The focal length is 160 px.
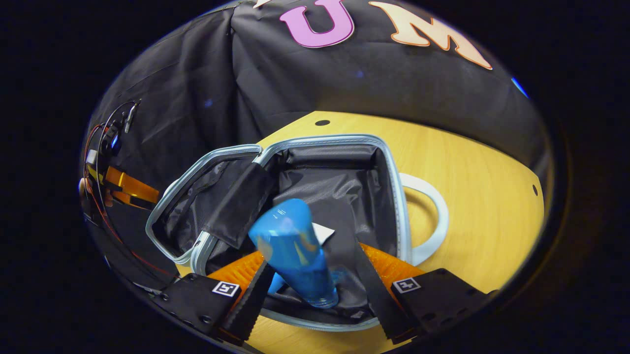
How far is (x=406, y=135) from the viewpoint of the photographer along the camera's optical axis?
39.7 cm

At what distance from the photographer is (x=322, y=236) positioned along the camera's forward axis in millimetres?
207

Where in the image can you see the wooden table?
(473,187)

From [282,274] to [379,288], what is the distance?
0.218 ft

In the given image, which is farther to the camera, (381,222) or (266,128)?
(266,128)

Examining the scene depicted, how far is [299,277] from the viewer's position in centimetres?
9.2

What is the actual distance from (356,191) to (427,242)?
0.481ft

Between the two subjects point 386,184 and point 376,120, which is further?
point 376,120

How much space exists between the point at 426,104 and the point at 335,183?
44.4cm

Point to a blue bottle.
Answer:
(295, 250)

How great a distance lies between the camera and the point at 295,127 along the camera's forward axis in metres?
0.582

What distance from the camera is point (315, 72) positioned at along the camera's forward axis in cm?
47.0

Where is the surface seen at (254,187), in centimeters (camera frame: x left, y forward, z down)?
(9.9, 24.3, 0.8)

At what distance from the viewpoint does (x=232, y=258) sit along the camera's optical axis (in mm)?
174

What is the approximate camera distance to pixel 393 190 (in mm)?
174

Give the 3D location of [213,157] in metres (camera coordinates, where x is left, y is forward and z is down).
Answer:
(0.286, 0.367, -0.080)

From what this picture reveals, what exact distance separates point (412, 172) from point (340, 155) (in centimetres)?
16.3

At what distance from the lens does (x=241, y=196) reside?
21.7 centimetres

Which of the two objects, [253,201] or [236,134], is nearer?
[253,201]

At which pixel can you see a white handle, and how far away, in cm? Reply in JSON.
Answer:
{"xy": [432, 216], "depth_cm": 20.7}
